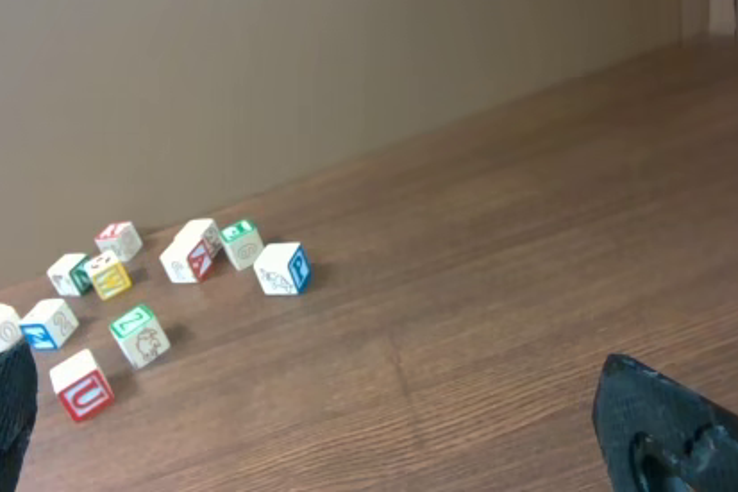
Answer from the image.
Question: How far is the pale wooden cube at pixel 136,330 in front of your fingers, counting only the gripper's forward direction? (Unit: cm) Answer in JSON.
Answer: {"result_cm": 26.8}

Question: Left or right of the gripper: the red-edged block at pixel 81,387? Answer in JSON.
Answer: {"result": "left"}

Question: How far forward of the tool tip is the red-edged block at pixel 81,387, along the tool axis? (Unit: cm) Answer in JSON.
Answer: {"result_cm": 22.5}

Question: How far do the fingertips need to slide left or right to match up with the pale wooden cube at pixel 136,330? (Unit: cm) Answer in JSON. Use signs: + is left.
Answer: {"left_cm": 13.5}

